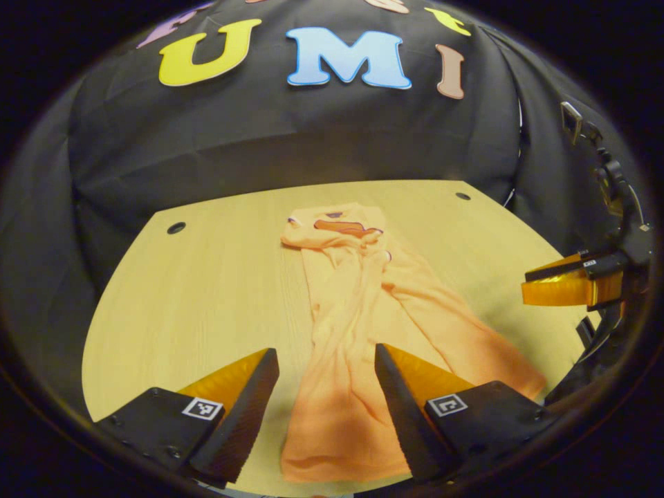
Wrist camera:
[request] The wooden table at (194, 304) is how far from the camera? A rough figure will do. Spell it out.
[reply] Two hundred sixty-five millimetres.
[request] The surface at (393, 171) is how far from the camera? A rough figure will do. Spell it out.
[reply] Seven hundred eight millimetres.
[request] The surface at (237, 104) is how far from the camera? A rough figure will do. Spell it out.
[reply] Four hundred seventy-one millimetres.
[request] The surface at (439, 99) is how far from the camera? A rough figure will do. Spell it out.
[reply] Five hundred fifty-seven millimetres.
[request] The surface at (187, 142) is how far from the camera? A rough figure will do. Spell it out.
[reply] Four hundred eighty-nine millimetres.
